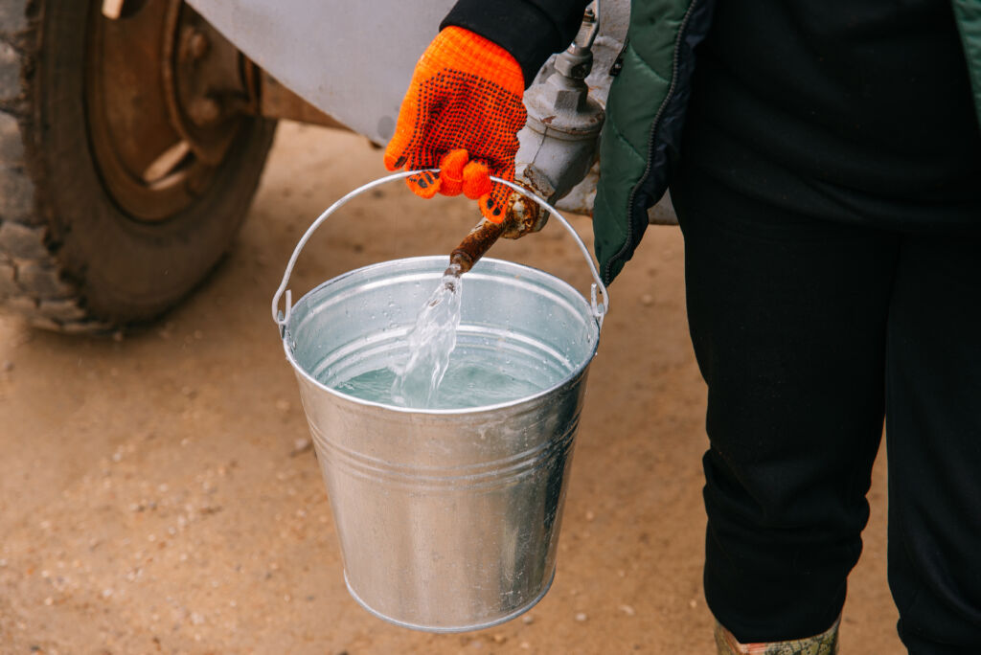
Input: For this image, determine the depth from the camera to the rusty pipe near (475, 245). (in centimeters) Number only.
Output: 135.4
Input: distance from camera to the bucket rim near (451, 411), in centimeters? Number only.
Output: 126.7
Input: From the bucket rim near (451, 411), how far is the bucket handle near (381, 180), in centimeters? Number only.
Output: 23.4
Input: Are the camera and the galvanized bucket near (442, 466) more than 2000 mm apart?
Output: nope
